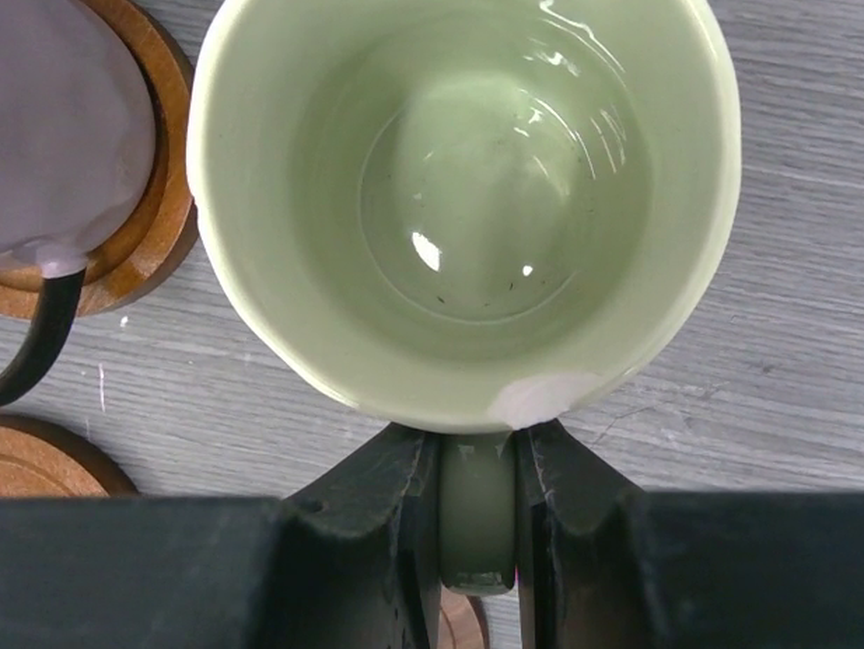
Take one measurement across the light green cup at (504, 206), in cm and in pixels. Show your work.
Real size ~ 8.5 cm
Opposite edges: (198, 206), (734, 206)
Size in the image = 734 - 198 = 536 px
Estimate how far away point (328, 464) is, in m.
0.206
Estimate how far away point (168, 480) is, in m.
0.210
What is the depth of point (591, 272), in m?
0.134
